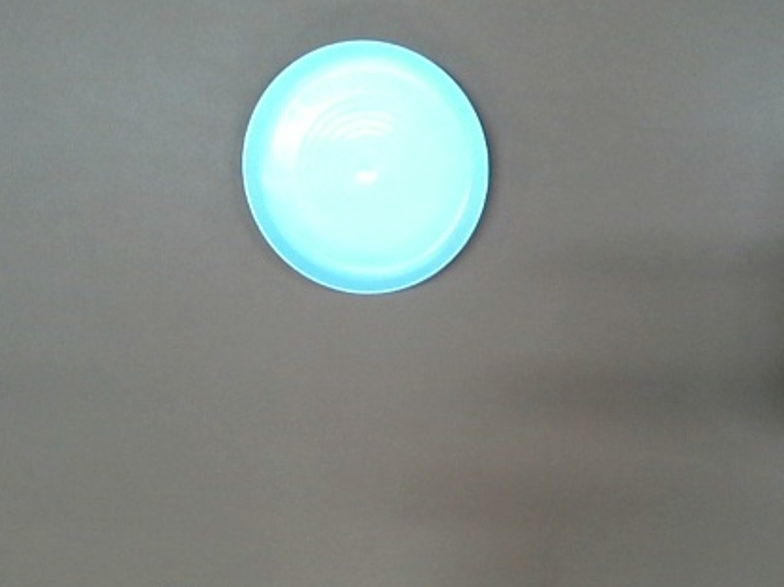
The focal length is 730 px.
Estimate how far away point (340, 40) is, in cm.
54.6
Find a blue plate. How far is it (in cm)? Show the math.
Pixel: (366, 165)
Opposite edges: (276, 78), (455, 257)
Apparent size = √((455 − 276)² + (257 − 78)²) = 253 px
Real size ≈ 18.8 cm
Depth = focal length × real size ÷ apparent size = 730 × 18.8 ÷ 253 = 54.2 cm
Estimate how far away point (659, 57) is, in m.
0.55
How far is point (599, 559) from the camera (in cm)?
64.3
